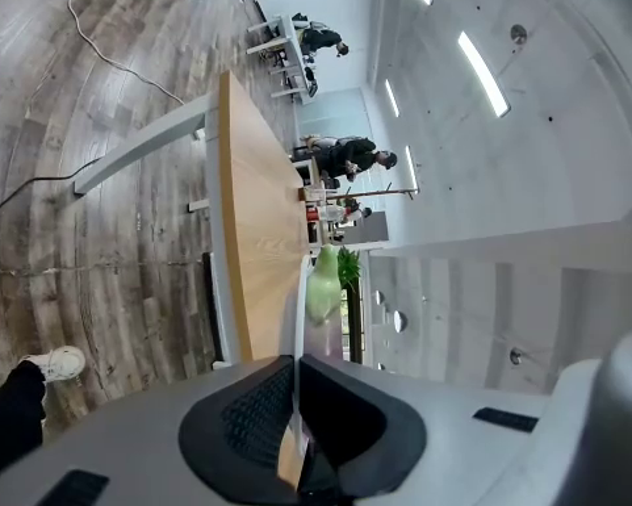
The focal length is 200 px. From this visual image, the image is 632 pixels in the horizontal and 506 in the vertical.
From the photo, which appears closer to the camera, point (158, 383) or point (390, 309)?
point (158, 383)

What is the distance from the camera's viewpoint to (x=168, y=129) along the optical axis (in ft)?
1.030

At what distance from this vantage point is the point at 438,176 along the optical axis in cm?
421.5

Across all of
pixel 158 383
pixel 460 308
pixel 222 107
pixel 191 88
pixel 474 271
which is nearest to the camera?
pixel 222 107

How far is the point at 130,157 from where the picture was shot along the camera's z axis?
351 mm

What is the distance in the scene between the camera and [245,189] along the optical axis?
1.105 feet

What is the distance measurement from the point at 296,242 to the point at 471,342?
4.418 m

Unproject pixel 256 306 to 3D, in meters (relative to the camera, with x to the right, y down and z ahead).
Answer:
(-0.107, 0.099, 0.343)

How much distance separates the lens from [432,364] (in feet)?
14.901

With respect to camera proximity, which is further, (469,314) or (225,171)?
(469,314)

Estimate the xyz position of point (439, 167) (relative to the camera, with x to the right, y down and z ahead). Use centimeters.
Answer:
(286.5, -197.2, 409.3)

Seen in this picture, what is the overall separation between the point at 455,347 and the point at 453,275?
1612 mm

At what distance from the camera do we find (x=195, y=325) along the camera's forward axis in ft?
3.189

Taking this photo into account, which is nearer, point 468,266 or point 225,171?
point 225,171

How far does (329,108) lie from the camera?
5235mm

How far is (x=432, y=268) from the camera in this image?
4.721m

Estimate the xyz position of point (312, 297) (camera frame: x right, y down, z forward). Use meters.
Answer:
(-0.002, 0.028, 0.120)

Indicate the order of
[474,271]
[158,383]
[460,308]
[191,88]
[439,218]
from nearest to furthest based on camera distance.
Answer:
1. [158,383]
2. [191,88]
3. [474,271]
4. [460,308]
5. [439,218]

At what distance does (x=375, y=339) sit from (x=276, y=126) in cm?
670.9

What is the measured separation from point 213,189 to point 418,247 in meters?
3.121

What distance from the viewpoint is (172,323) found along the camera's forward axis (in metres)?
0.813

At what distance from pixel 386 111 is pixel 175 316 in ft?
21.545

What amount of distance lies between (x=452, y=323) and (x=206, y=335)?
189.94 inches
